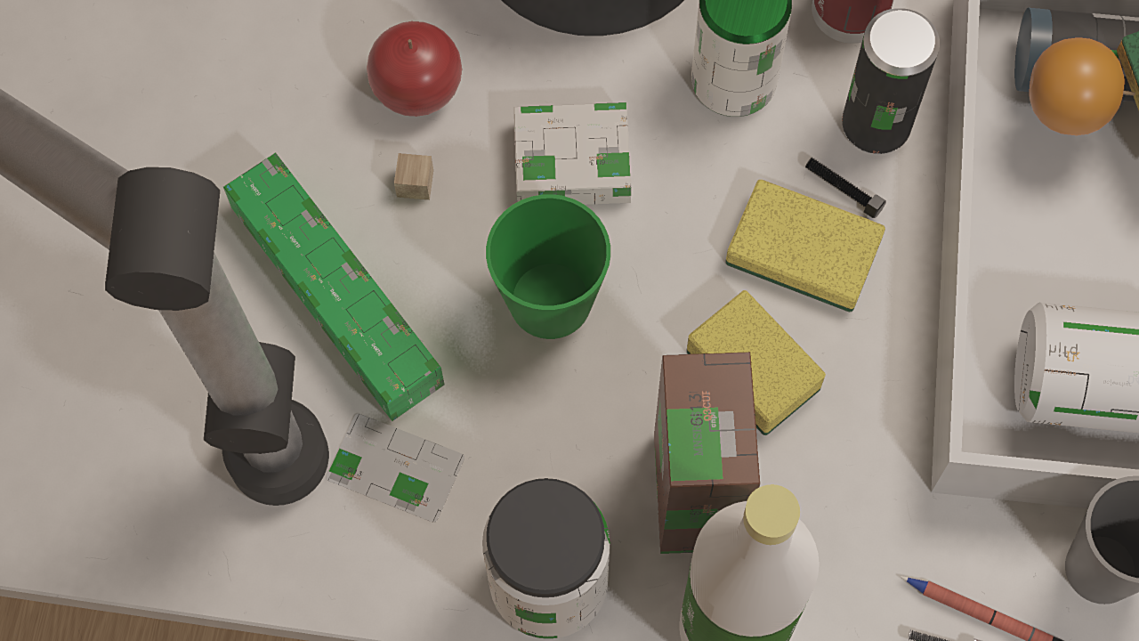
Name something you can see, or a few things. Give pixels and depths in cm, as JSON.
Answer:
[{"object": "can", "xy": [739, 53], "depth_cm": 141.4}, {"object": "card", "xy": [395, 467], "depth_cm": 141.2}]

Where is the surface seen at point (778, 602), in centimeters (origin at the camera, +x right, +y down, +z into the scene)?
(12.3, 16.6, 117.1)

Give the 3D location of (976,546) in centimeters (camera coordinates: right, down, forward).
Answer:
(28.5, 15.8, 139.0)

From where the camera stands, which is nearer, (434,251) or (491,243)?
(491,243)

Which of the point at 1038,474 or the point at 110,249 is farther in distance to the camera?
the point at 1038,474

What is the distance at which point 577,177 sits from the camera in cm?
146.1

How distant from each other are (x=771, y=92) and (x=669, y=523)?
36.8 cm

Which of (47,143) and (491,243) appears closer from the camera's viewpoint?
(47,143)

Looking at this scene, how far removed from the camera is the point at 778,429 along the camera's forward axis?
4.663ft

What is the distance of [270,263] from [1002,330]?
540 millimetres

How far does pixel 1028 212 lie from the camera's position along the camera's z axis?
1.477 meters

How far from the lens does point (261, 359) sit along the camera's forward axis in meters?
1.217

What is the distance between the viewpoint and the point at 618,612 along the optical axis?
4.511 ft

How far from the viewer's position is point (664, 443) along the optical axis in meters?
1.281

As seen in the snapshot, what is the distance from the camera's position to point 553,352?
1443 millimetres

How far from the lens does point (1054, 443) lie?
1.413 meters

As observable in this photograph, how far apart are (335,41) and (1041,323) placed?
1.893 feet

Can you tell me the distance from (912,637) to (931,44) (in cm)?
40.9
